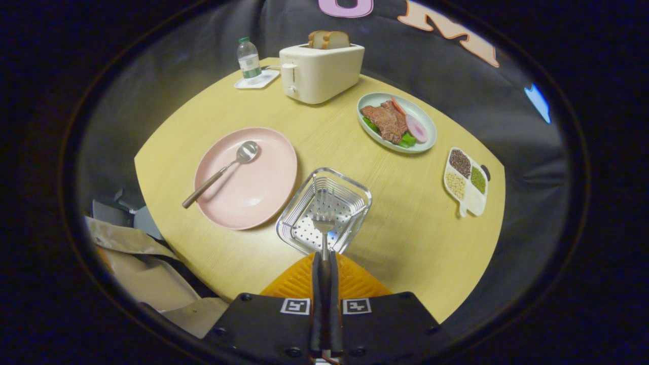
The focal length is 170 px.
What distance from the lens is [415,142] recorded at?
1.066ft

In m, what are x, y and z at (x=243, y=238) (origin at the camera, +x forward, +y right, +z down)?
(0.266, -0.156, 0.104)

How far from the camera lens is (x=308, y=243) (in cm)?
25.9

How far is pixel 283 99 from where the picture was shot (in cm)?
38.2

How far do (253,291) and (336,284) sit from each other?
0.254 metres

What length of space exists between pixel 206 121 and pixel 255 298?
21.04 inches

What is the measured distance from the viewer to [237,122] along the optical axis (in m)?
0.356

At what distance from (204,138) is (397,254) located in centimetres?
55.5

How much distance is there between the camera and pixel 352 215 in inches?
11.17

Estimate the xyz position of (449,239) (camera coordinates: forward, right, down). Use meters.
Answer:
(0.270, 0.259, 0.123)

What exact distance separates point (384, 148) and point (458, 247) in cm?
30.9

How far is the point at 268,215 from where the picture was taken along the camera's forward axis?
0.261m

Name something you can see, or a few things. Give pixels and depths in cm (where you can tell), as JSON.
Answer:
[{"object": "cream toaster", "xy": [322, 71], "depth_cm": 25.9}, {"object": "spoon", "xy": [223, 172], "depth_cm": 28.7}, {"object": "water bottle", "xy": [248, 58]}, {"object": "fork", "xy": [323, 227]}, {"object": "pink plate", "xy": [263, 190], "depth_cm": 29.3}, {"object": "wire cutlery holder", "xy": [357, 195]}]

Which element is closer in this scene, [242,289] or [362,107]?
[242,289]

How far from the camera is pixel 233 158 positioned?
1.013ft

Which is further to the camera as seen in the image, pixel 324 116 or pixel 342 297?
pixel 324 116

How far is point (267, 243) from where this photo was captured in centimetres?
26.6

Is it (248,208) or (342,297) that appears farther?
(248,208)
